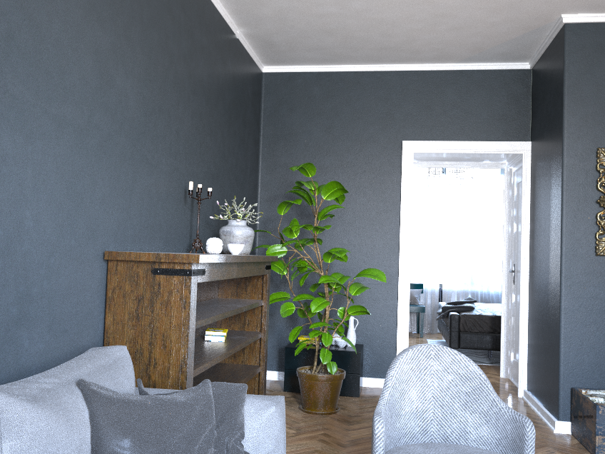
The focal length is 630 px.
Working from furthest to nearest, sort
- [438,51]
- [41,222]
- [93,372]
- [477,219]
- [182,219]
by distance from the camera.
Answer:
[477,219] > [438,51] > [182,219] > [41,222] > [93,372]

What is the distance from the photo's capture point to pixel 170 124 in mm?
3699

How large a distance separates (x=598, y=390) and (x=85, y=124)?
3.71 metres

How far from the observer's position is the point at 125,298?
2883 millimetres

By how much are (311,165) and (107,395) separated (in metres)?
3.13

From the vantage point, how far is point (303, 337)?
567 cm

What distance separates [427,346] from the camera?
2.80 metres

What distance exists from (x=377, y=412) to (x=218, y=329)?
73.0 inches

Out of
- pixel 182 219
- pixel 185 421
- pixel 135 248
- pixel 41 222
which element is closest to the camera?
pixel 185 421

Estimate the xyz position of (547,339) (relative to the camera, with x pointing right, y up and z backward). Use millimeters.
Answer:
(1887, -865, -4929)

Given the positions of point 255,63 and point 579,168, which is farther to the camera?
point 255,63

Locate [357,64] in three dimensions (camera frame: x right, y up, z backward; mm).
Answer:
(515, 1534, -5984)

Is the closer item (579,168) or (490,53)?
(579,168)

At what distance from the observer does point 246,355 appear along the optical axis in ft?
15.2

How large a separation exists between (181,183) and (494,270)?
729 centimetres

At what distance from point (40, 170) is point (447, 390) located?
1900mm

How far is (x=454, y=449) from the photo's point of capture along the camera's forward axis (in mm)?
2607

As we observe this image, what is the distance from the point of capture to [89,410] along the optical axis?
199cm

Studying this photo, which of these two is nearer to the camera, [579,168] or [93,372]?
[93,372]

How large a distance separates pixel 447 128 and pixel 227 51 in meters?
2.21

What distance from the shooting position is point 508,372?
6.55 metres

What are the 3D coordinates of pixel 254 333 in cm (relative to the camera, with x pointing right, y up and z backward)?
(-35, -76, -453)

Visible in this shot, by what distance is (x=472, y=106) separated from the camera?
19.2 feet
